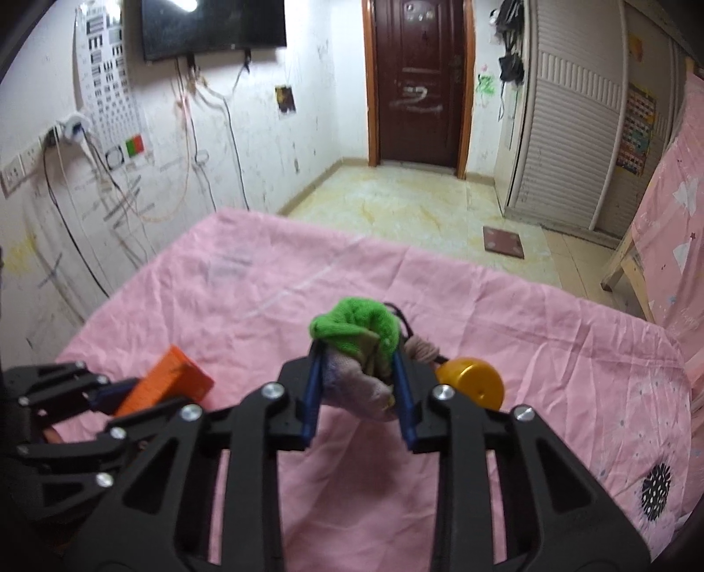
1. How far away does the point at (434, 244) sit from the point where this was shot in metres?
1.50 m
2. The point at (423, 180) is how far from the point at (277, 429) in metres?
2.34 m
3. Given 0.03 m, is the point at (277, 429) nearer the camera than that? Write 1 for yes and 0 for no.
0
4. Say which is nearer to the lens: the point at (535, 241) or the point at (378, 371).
the point at (378, 371)
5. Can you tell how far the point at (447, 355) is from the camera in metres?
0.16 m
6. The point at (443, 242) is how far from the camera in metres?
1.51 m
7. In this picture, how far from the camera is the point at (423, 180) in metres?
2.16 m
